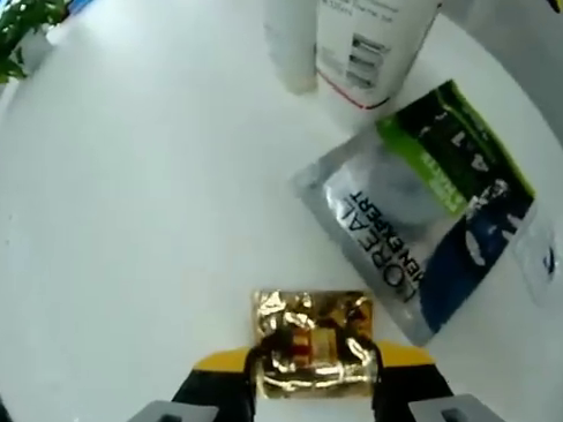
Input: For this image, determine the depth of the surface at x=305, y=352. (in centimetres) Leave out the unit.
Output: 10.5
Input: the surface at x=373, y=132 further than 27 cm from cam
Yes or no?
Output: no
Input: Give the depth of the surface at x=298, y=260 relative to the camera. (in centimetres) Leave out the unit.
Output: 12.7
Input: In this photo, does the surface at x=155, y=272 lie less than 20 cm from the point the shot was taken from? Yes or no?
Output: yes
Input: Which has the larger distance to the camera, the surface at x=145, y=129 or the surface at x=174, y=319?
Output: surface at x=145, y=129
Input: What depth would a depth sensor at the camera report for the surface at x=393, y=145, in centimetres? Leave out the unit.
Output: 13.4
